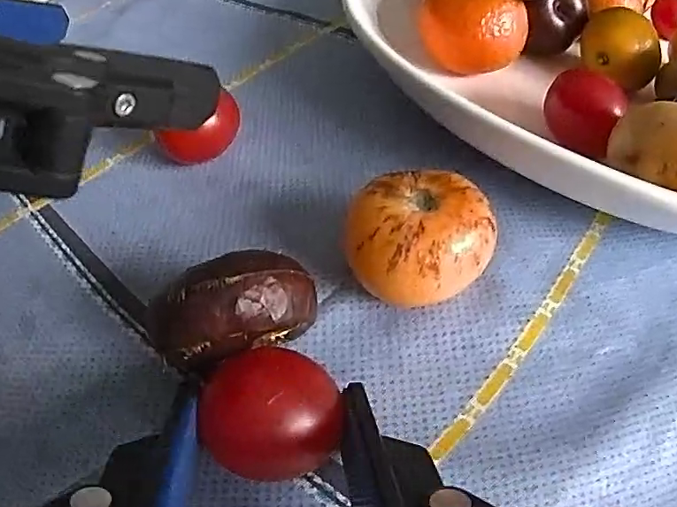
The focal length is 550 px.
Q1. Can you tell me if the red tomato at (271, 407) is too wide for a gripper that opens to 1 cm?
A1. Yes

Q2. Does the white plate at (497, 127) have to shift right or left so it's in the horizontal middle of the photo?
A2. Left

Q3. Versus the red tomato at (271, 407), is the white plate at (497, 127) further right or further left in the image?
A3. Right

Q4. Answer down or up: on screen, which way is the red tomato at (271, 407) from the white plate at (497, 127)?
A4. Down

